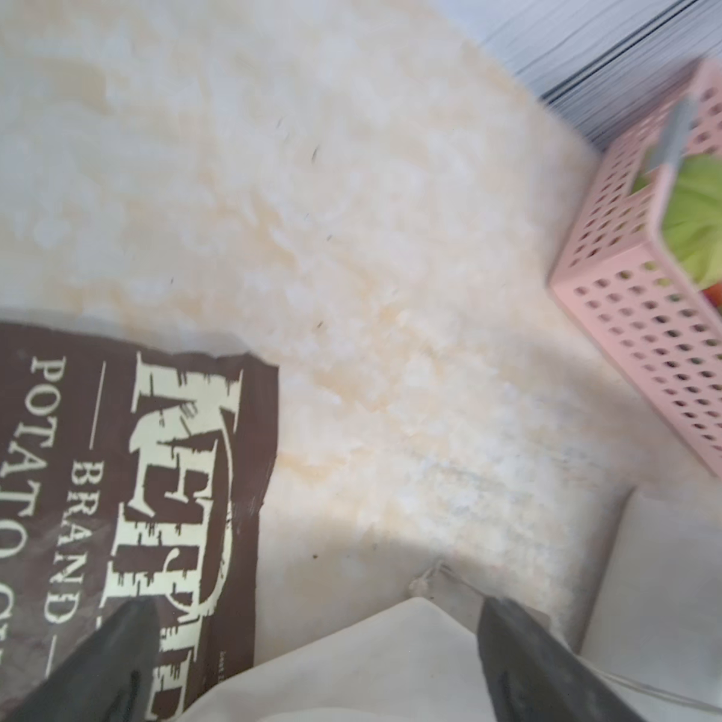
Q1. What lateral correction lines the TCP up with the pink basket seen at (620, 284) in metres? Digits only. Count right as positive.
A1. 0.211

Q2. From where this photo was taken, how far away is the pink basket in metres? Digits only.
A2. 0.272

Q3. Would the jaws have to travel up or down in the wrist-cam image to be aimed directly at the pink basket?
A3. up

